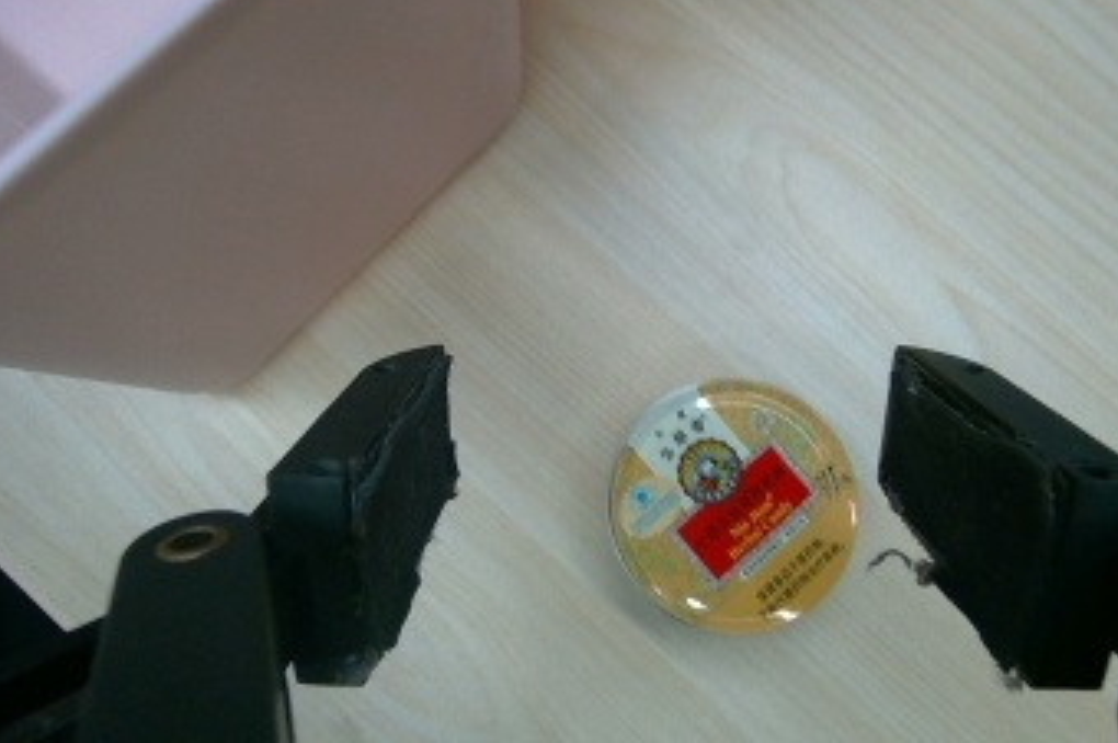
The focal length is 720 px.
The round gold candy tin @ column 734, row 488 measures 69 mm across.
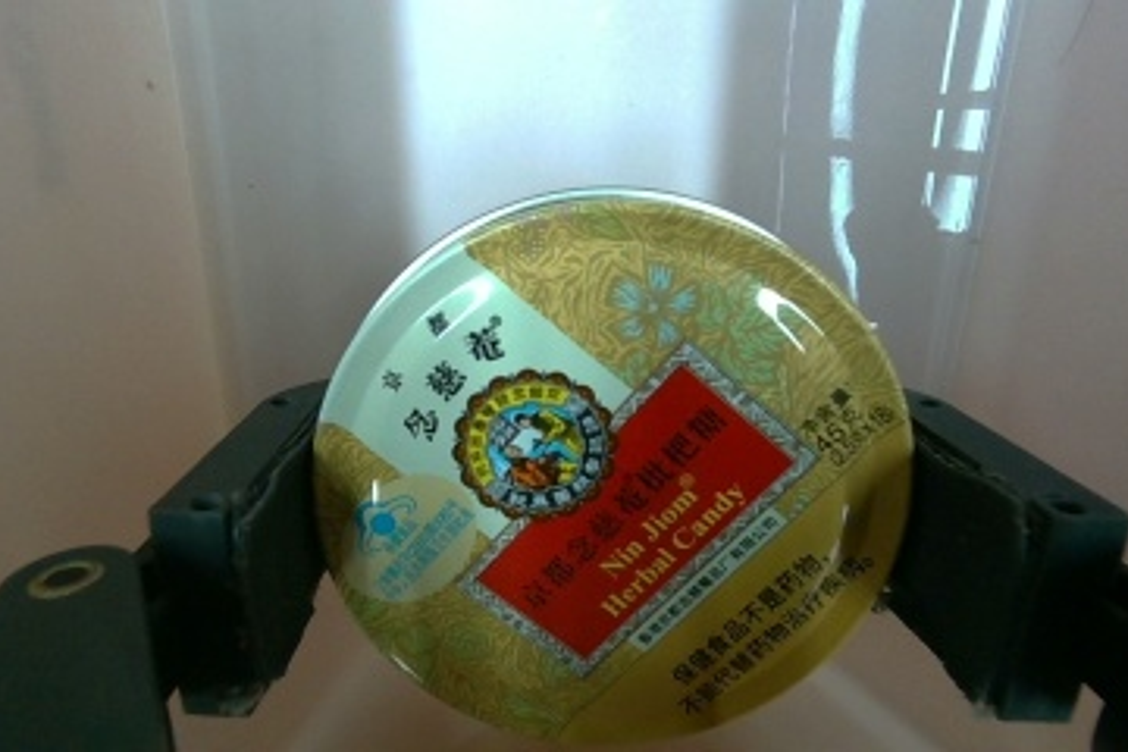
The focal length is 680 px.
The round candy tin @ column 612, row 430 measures 61 mm across.
